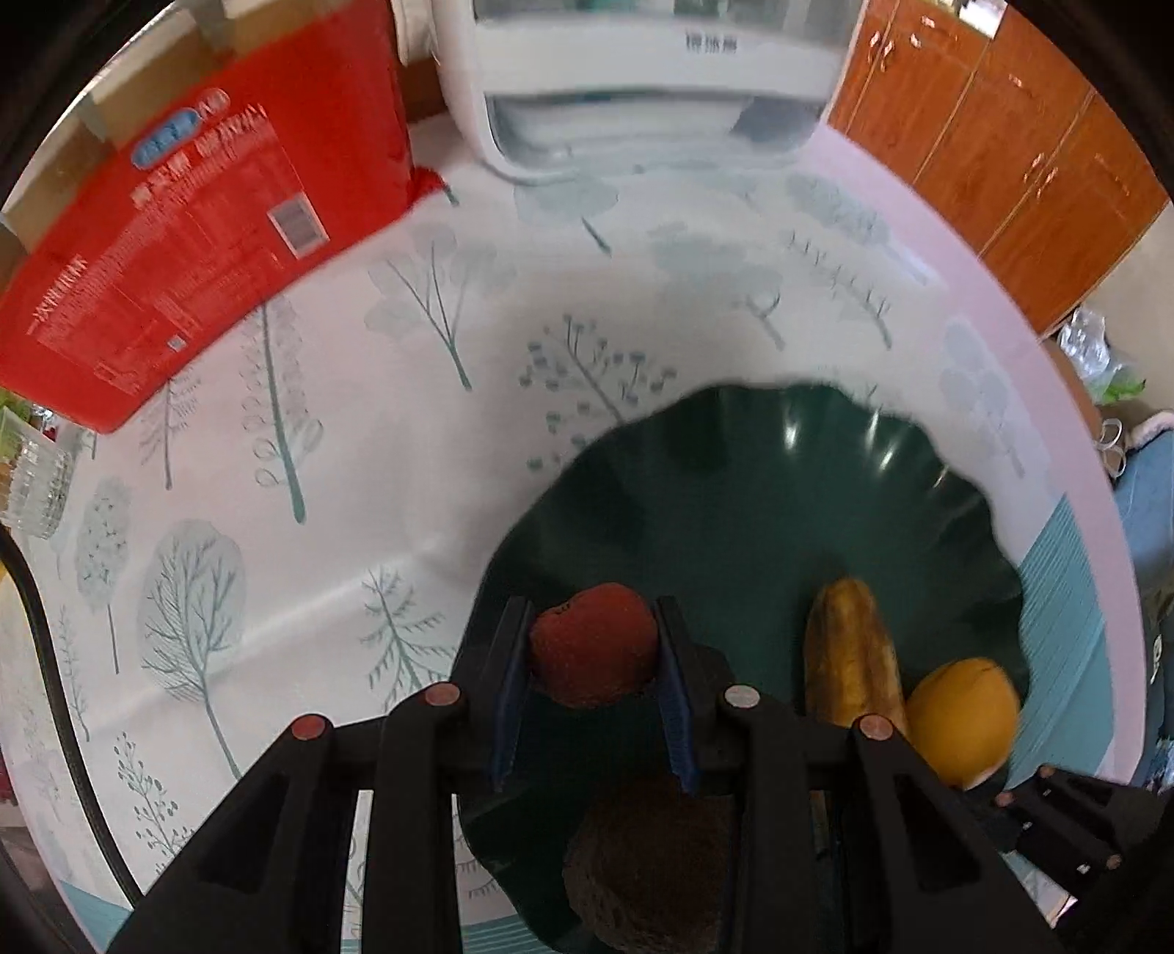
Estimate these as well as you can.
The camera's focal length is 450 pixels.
Q: To put the small red tomato near (593, 647) where the red package near (279, 207) is, should it go right or left in the photo?
[A] right
[B] left
A: B
Q: Starting from the red package near (279, 207), which way in the image do you go to reach the small red tomato near (593, 647): up or down?
[A] down
[B] up
A: A
Q: Check this for me: is the small red tomato near (593, 647) narrower than 2 cm?
[A] Yes
[B] No
A: B
Q: If the robot picked up the red package near (279, 207) and set it down at the small red tomato near (593, 647), would the object move farther from the camera or closer to the camera?
[A] farther
[B] closer
A: B
